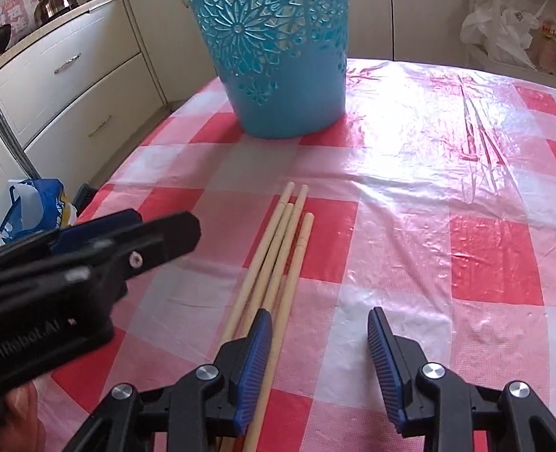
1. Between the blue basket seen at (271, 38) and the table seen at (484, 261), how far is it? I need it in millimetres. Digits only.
185
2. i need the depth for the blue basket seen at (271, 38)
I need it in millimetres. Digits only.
162
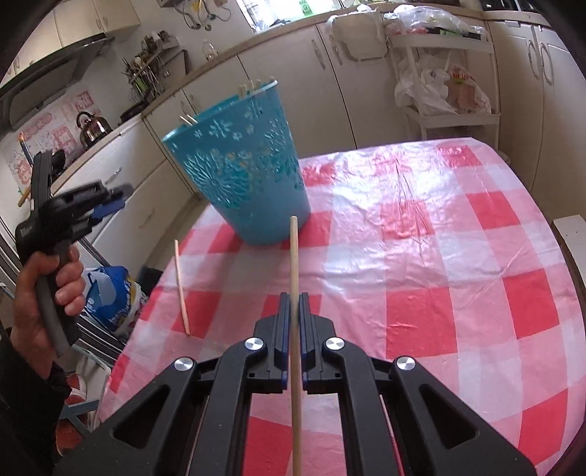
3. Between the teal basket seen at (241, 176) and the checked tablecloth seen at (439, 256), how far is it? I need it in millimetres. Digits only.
189
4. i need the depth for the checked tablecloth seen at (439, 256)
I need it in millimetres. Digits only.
170
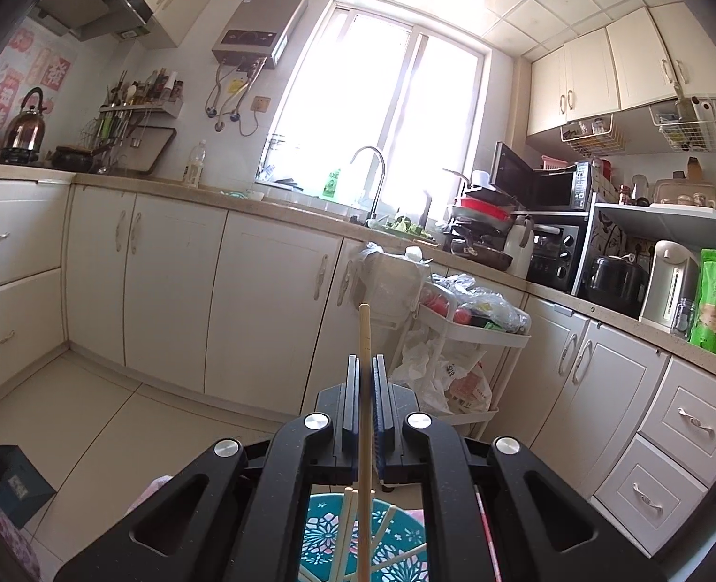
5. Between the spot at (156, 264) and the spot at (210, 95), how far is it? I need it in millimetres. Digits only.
967
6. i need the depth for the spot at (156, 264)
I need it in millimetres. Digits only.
785
